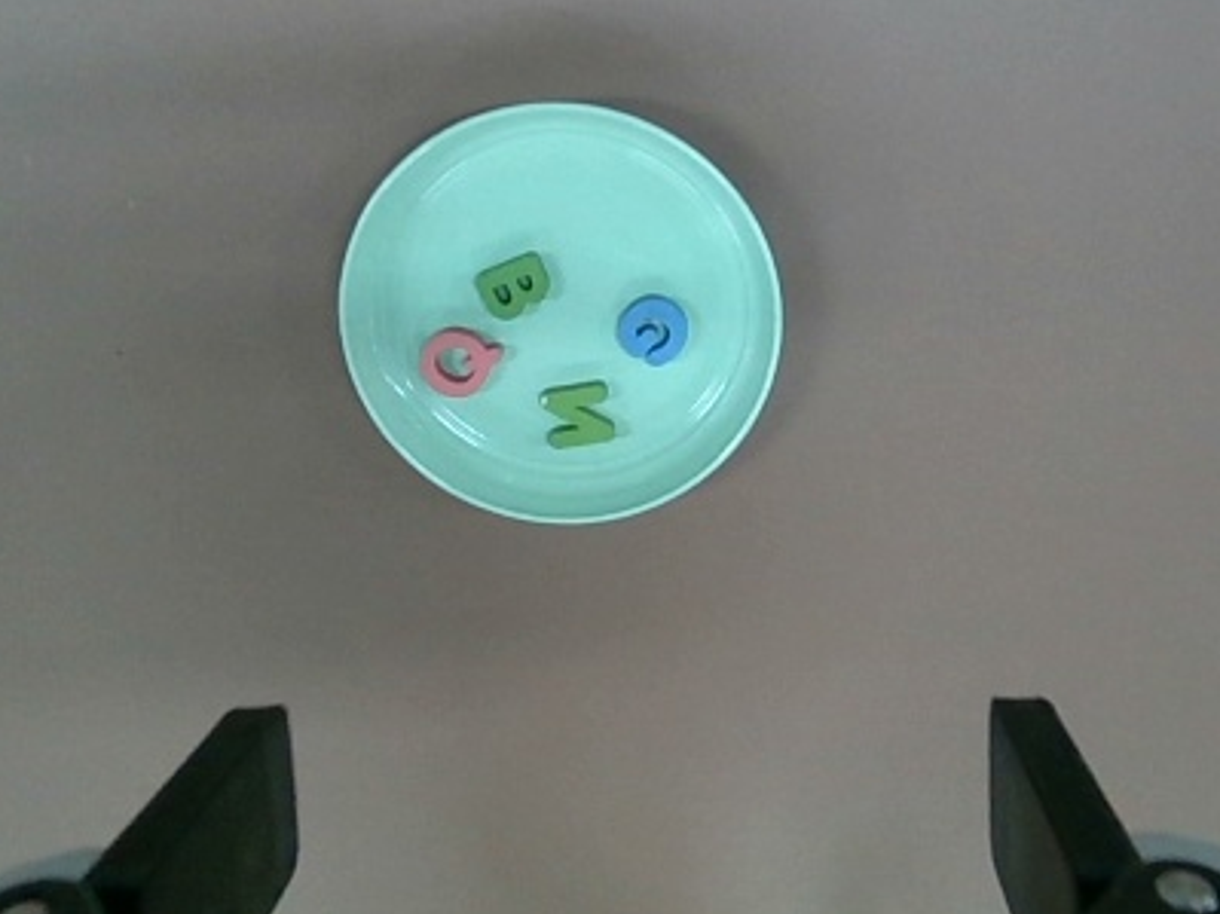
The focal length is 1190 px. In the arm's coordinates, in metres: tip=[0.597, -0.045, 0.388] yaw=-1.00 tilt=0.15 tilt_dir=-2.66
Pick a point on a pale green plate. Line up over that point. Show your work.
Pale green plate: pixel (423, 444)
Where the gripper would land: (697, 198)
Offset right in the image ~ -0.130 m
Offset up in the image ~ -0.113 m
Image right, in the arm's axes = (cos(yaw), sin(yaw)) = (cos(-1.00), sin(-1.00)) = (0.540, -0.841)
Image up, in the arm's axes = (-sin(yaw), cos(yaw)) = (0.841, 0.540)
Move = offset right * image right + offset up * image up = -0.130 * (0.540, -0.841) + (-0.113) * (0.841, 0.540) = (-0.165, 0.048) m
Target = tip + move = (0.597, -0.045) + (-0.165, 0.048) = (0.432, 0.003) m
Length of the move = sqrt((-0.165)**2 + 0.048**2) = 0.172 m
Lined up to begin with (within 0.02 m)? 0.172 >= 0.02, so no
